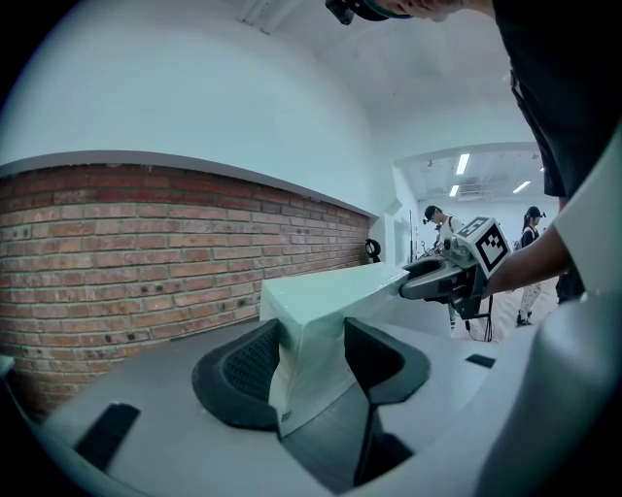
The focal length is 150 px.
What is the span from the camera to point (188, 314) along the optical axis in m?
0.460

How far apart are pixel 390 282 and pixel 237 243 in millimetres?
657

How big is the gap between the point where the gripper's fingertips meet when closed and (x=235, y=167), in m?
0.618

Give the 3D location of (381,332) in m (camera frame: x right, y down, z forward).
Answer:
(0.037, 0.046, 0.068)

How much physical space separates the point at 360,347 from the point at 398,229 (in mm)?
2820

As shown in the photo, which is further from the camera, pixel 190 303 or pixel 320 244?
pixel 320 244

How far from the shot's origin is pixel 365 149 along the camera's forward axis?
144.5 centimetres

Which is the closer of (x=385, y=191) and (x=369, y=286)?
(x=369, y=286)

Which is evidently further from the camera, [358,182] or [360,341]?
[358,182]

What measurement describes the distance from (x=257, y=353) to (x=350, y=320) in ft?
0.198

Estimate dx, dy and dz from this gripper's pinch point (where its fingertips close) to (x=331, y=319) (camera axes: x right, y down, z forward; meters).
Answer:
(0.005, -0.003, -0.016)

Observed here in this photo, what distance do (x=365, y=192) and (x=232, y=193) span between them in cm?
118.8

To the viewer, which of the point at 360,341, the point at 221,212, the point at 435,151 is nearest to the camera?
the point at 360,341

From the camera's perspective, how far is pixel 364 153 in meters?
1.409

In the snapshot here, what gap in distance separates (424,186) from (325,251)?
529.3 centimetres

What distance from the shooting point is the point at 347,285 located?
119 millimetres

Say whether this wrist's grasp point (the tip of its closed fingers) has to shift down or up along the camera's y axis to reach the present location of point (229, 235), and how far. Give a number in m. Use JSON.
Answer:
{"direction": "up", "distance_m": 0.106}

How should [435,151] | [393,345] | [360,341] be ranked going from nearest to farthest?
1. [393,345]
2. [360,341]
3. [435,151]

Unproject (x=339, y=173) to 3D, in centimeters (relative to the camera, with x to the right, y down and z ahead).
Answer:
(20.0, -55.2, 101.9)

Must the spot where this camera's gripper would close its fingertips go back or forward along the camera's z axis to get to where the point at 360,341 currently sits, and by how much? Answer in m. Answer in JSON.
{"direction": "back", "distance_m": 0.035}

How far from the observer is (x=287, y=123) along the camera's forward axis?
666mm

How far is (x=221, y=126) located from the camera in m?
0.429

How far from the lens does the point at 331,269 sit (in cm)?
114.9

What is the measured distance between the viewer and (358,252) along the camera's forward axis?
1488mm

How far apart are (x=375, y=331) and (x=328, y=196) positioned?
0.941 m

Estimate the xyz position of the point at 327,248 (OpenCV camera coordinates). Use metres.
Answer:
(0.108, 0.008, 1.109)

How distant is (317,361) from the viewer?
0.096m
